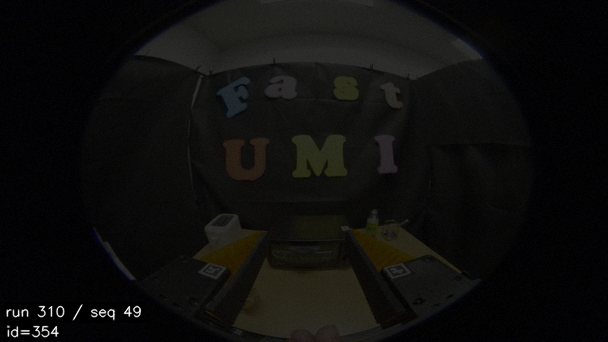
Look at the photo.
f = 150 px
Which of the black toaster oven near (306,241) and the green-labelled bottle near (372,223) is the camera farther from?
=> green-labelled bottle
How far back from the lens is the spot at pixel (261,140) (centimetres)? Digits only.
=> 92.3
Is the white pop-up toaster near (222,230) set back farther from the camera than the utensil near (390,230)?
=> no
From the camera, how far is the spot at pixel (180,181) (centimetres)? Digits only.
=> 71.0
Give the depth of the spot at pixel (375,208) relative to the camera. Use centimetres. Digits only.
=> 98.8
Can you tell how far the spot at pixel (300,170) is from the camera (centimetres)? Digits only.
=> 95.7
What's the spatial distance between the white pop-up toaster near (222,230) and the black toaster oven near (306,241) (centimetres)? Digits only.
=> 36.8
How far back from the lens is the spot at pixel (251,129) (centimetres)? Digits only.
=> 91.0
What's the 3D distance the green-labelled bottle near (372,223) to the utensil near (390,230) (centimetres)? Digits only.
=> 14.5
